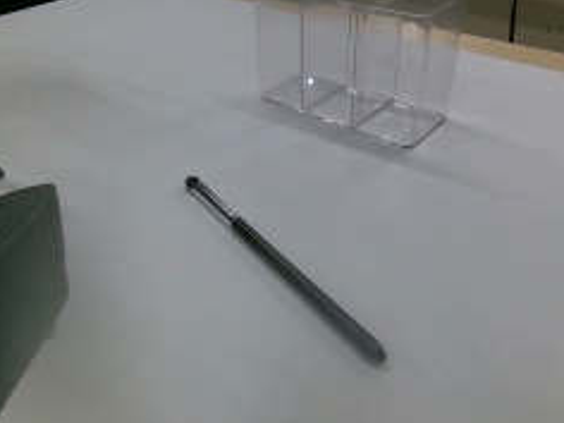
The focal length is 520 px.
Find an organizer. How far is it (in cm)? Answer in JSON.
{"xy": [359, 10], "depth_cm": 30.1}
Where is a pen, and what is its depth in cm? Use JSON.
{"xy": [345, 326], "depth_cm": 20.8}
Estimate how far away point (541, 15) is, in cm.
138.2
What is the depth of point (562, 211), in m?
0.269
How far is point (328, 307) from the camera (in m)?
0.215
